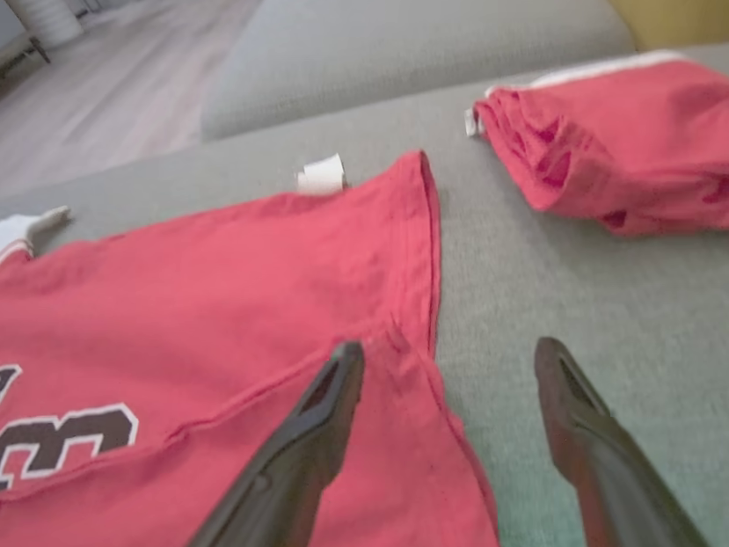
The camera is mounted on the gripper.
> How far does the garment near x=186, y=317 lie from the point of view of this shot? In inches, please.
8.6 inches
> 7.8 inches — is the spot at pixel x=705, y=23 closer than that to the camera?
no
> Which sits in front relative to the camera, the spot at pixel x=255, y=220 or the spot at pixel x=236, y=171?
the spot at pixel x=255, y=220
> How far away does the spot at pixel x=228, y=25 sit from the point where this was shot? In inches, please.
88.6 inches
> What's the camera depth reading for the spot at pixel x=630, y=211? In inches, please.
6.8 inches
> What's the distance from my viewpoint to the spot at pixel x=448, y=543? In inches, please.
4.9 inches
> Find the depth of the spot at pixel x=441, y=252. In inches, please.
8.5 inches
